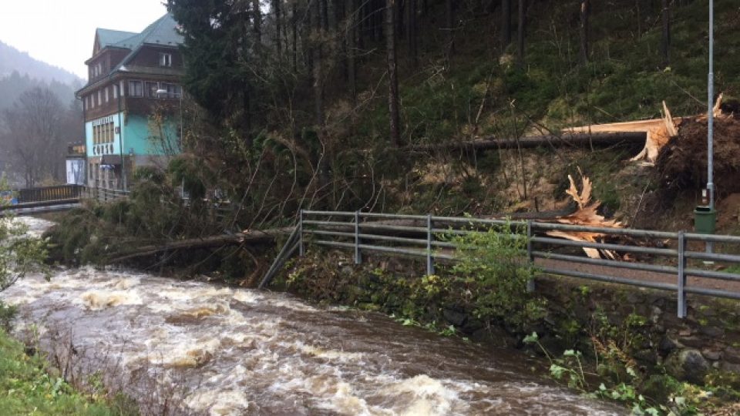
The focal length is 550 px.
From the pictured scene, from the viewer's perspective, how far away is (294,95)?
76.1 feet

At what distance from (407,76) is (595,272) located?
747 inches

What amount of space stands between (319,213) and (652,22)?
15626 millimetres

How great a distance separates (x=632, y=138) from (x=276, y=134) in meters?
10.4

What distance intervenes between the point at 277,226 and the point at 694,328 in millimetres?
11377

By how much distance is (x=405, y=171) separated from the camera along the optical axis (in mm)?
17578

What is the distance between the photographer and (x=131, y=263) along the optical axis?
61.2ft

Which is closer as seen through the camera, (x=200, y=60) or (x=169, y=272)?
(x=169, y=272)

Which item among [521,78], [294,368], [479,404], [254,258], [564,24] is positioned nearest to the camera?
[479,404]

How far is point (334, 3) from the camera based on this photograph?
25.6 m

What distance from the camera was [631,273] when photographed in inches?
341

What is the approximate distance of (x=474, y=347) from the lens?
929cm

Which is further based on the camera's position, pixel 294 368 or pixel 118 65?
pixel 118 65

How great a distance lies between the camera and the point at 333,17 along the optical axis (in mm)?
26000

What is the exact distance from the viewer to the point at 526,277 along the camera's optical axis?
28.4 ft

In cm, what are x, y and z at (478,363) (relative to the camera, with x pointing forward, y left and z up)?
(853, -168, -240)

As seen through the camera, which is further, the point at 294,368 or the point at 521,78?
the point at 521,78

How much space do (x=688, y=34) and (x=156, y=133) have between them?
93.5ft

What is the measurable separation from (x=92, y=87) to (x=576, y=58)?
144 feet

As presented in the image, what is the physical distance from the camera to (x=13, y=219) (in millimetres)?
10625

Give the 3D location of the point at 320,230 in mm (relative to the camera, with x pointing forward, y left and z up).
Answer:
(14195, 1280, -585)

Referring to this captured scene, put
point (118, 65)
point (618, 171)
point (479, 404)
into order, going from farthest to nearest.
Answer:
point (118, 65) > point (618, 171) > point (479, 404)

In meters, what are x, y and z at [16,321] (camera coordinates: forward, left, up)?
(11.20, 7.17, -2.31)
